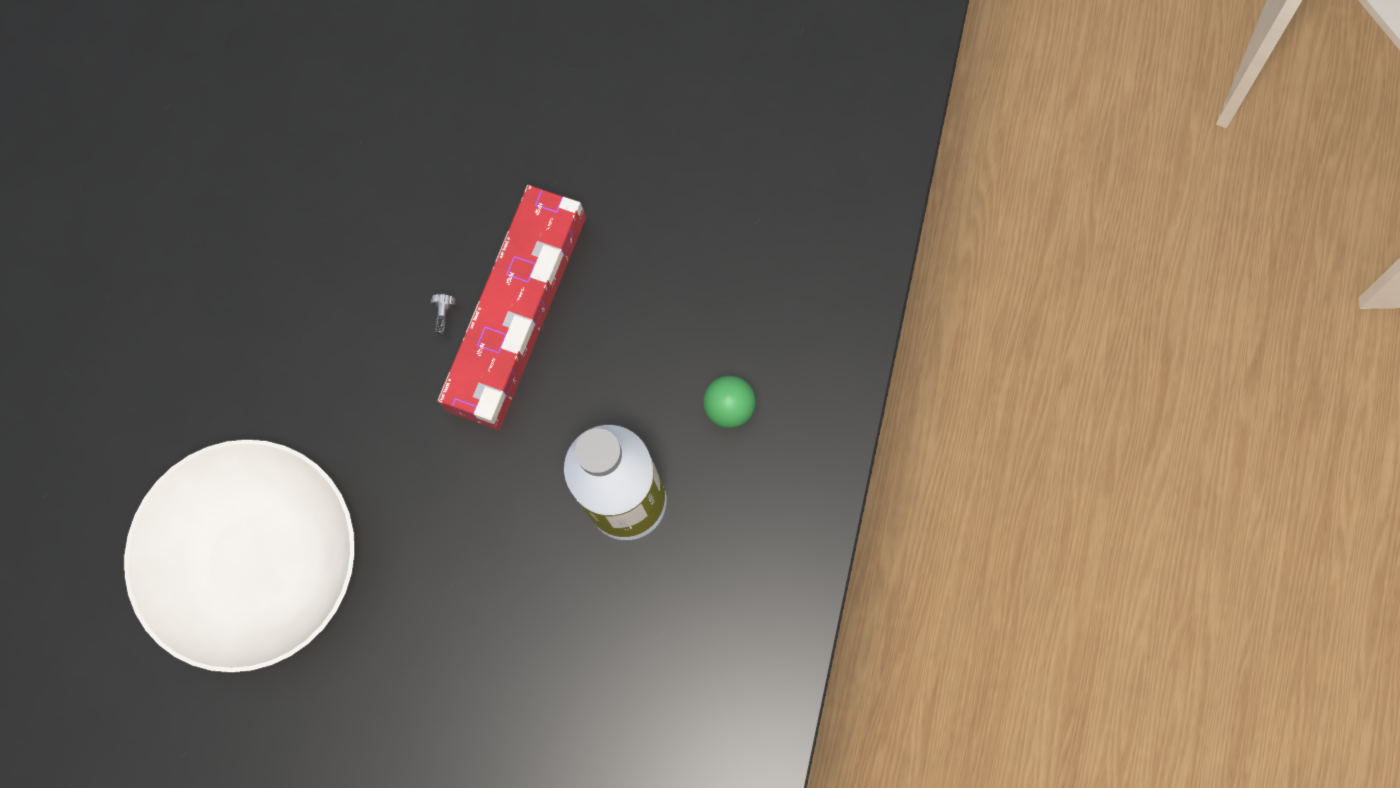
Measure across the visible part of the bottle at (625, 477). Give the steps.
Real size ≈ 5.8 cm
Edge pixels: (578, 501), (653, 464)
Size in the image = sqrt((653 - 578)^2 + (501 - 464)^2) = 84 px
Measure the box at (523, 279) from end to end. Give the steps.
Real size ≈ 18.9 cm
Edge pixels: (467, 418), (558, 195)
Size in the image = sqrt((558 - 467)^2 + (418 - 195)^2) = 241 px
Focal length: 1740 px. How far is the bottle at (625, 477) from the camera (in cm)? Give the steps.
Depth = focal length * real size / size in the image = 1740 * 5.8 / 84 = 120.1 cm
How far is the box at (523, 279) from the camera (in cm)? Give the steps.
Depth = focal length * real size / size in the image = 1740 * 18.9 / 241 = 136.5 cm
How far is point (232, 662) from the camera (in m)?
1.284
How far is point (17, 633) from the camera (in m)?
1.338
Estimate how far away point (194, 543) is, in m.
1.338
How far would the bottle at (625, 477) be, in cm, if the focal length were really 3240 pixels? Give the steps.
Depth = focal length * real size / size in the image = 3240 * 5.8 / 84 = 223.7 cm
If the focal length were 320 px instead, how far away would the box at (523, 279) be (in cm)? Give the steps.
Depth = focal length * real size / size in the image = 320 * 18.9 / 241 = 25.1 cm
